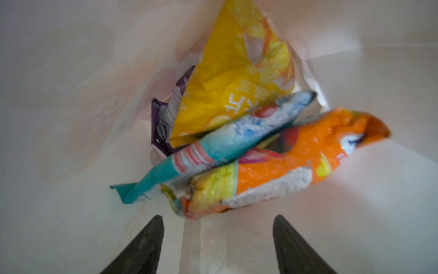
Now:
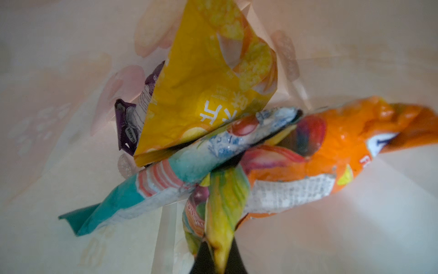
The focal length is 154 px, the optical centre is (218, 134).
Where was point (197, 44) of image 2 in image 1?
moved
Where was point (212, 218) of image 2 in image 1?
moved
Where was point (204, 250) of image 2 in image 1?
on the gripper
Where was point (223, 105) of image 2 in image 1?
moved
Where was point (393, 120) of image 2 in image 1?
moved
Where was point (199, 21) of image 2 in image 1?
moved
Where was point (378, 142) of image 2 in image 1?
moved
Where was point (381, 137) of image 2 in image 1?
moved
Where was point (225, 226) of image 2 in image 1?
moved
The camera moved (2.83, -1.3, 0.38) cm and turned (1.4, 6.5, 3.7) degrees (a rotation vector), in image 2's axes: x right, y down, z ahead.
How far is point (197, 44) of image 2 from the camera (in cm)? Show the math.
Match in image 1: it moved, so can't triangulate
Depth ≈ 9.4 cm
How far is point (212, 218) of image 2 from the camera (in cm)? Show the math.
Match in image 1: it moved, so can't triangulate
Depth ≈ 7.8 cm
